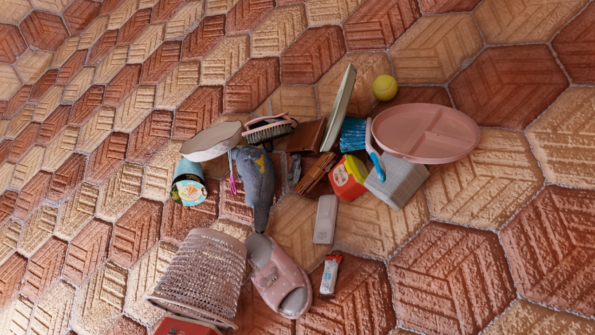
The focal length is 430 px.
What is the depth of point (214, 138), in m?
1.27
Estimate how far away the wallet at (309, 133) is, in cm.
115.2
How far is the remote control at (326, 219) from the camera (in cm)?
102.7
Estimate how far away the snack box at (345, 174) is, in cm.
101.5
